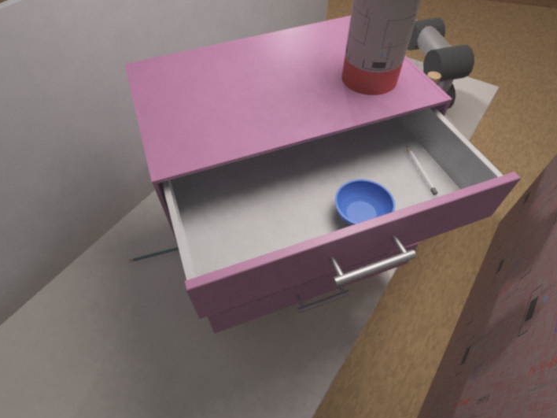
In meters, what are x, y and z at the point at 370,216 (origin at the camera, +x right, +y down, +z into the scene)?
(0.134, 0.010, 0.548)

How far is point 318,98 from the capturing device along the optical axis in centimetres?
57.2

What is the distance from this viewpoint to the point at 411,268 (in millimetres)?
1654

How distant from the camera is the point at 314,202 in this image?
22.35 inches

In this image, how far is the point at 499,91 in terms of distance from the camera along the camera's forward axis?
2393mm

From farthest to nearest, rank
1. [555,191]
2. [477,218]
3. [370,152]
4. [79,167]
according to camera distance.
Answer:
[555,191] → [79,167] → [370,152] → [477,218]

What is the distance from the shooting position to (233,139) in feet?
1.70

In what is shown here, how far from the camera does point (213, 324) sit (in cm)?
69.8

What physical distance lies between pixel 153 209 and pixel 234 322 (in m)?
0.47

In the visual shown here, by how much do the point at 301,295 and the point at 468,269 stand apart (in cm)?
119.8

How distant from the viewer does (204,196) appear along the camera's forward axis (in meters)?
0.57

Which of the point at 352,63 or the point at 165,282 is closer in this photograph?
the point at 352,63

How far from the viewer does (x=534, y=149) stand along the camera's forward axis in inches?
82.21

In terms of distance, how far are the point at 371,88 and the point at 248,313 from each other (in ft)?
1.50

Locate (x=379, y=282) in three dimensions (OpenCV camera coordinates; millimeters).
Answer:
(245, 177, 912)

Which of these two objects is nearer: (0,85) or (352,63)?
(352,63)

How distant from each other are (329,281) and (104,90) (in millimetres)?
660

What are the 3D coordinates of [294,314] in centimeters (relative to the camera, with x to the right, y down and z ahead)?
(3.7, 24.3, 86.4)

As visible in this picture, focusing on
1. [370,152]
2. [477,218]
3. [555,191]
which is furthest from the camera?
[555,191]

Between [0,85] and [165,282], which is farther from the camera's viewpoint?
[165,282]

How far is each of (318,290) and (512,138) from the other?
1942 millimetres

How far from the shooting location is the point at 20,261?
0.87m

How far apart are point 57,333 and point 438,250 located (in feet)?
4.94
